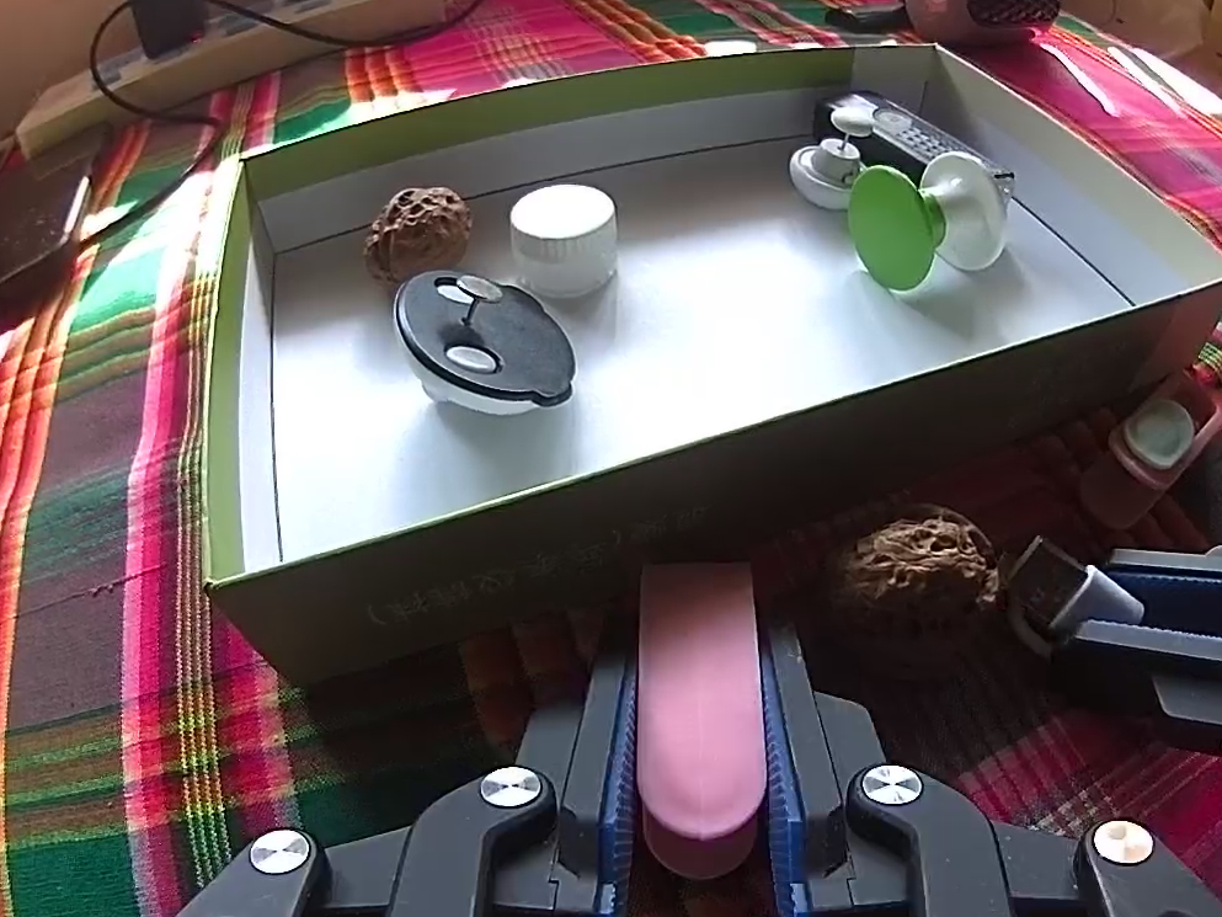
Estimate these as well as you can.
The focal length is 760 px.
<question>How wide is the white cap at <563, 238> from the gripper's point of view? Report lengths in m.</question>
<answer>Approx. 0.026 metres.</answer>
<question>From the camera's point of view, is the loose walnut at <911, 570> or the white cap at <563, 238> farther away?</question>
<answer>The white cap.</answer>
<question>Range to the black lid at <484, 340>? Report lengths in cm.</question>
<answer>Approx. 15.3 centimetres.</answer>
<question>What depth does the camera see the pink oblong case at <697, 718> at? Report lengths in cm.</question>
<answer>Approx. 9.8 centimetres.</answer>
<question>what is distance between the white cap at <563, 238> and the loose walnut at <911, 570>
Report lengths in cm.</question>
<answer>Approx. 11.3 centimetres.</answer>
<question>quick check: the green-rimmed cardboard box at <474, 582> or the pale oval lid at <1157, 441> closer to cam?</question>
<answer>The green-rimmed cardboard box.</answer>
